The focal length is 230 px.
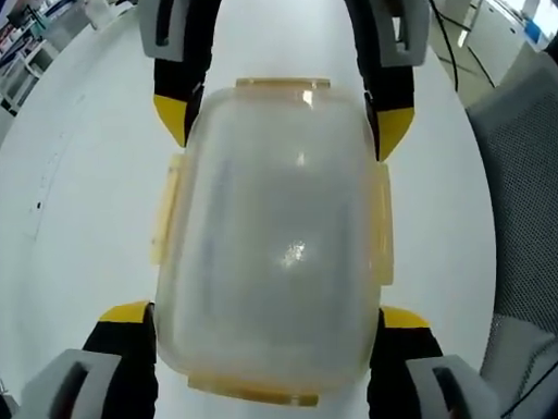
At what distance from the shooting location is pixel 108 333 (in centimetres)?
6.1

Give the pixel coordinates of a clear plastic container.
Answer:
(275, 236)

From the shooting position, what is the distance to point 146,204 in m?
0.192

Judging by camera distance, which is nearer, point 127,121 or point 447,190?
point 447,190

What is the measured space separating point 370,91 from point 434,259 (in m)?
0.152

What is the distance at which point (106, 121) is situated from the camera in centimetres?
23.4

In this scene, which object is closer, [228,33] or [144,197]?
[144,197]

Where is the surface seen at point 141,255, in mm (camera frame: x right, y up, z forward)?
(-122, -42, 177)

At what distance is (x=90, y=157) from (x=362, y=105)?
332 millimetres

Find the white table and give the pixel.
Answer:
(63, 204)

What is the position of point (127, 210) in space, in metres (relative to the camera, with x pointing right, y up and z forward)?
(-0.148, -0.002, 0.191)

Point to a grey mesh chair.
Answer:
[542,204]

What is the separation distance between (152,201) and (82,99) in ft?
1.026

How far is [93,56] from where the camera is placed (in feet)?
1.071

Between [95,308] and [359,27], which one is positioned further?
[95,308]

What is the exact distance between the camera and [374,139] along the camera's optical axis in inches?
4.56

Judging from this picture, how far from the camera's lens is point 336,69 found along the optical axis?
230 millimetres

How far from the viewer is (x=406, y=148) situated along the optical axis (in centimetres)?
19.5

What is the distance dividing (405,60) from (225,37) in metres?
0.306

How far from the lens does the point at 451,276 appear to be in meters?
0.156
